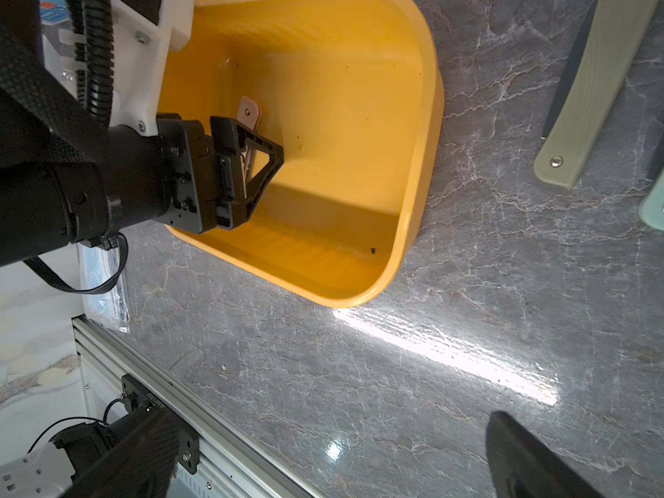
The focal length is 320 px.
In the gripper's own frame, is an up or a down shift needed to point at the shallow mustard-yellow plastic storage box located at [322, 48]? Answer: Up
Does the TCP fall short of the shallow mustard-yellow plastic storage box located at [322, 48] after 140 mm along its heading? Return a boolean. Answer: True
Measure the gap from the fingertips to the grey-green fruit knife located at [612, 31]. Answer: 208 mm
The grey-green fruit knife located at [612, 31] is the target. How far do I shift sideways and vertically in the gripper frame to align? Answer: Right by 135 mm / up by 108 mm
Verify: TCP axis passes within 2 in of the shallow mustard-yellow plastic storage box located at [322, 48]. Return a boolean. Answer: False
